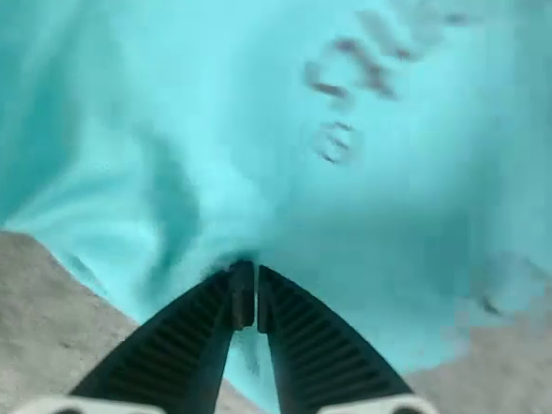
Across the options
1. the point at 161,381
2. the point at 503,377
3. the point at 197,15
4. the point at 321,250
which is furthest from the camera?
the point at 503,377

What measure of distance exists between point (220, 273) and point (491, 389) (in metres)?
0.120

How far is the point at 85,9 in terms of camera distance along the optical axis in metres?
0.112

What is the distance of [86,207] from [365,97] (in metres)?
0.091

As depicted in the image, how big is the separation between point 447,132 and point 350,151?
0.093ft

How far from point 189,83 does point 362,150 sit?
0.054m

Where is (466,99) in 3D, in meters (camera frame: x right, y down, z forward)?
(0.055, -0.031, 0.121)

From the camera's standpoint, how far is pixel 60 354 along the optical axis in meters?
0.166

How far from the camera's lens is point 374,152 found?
0.127 meters

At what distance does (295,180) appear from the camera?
0.427 feet

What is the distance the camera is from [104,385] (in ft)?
0.266

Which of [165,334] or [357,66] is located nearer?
[165,334]

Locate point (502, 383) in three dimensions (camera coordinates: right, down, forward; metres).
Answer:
(0.088, 0.069, 0.163)

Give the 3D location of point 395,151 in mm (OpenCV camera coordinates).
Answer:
(36, -17, 126)

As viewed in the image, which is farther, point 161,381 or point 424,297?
point 424,297

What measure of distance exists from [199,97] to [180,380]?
0.076 meters

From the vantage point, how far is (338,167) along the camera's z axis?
0.128 m

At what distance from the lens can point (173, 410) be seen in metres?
0.078

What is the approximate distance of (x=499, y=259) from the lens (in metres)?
0.135

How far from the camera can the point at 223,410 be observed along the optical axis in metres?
0.178

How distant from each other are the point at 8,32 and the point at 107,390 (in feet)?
0.311

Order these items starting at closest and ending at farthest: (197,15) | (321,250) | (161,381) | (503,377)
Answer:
(161,381)
(197,15)
(321,250)
(503,377)

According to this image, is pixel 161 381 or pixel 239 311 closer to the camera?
pixel 161 381
